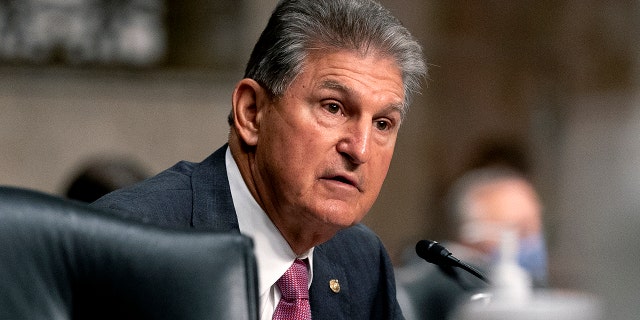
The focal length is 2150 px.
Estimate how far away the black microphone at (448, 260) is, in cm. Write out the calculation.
Edge pixels: (415, 244), (488, 280)
Real size parallel to the image plane ≈ 16.2 cm
Size in the image = √((488 - 415)² + (280 - 244)²) = 81 px
Depth = focal length × real size / size in the image = 2150 × 16.2 / 81 = 430.0 cm
